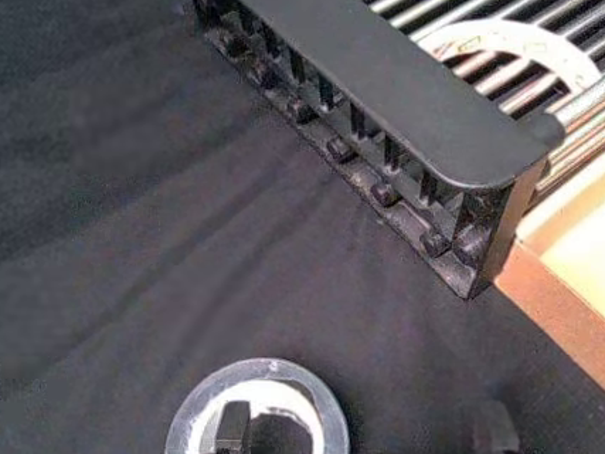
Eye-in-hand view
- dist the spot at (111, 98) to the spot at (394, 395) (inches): 8.5
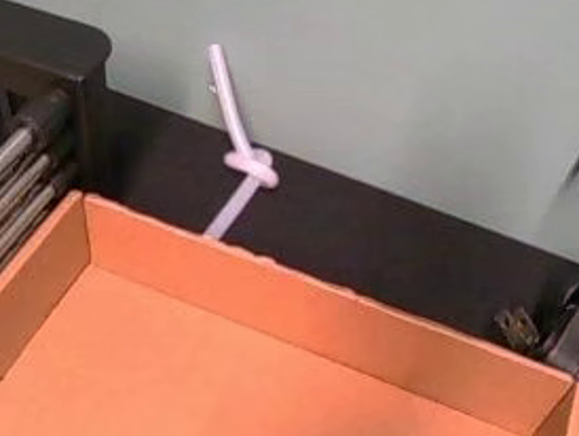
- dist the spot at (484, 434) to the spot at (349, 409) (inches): 2.0
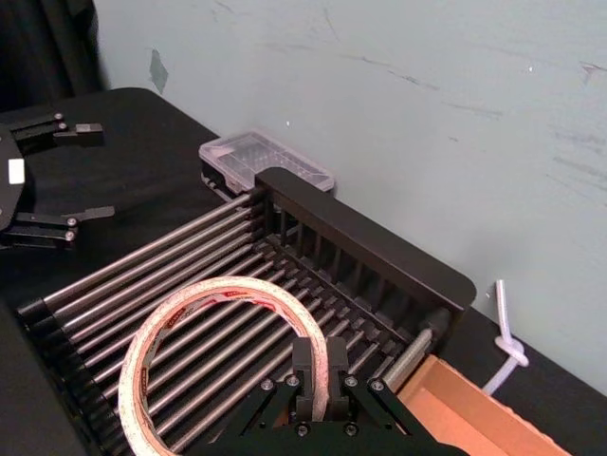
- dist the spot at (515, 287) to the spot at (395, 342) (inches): 4.6
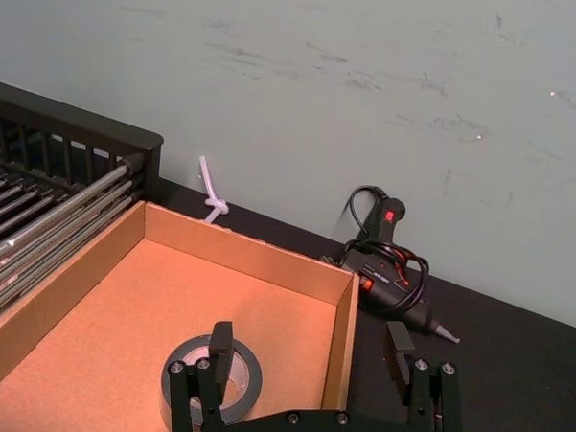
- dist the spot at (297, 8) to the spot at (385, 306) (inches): 10.5
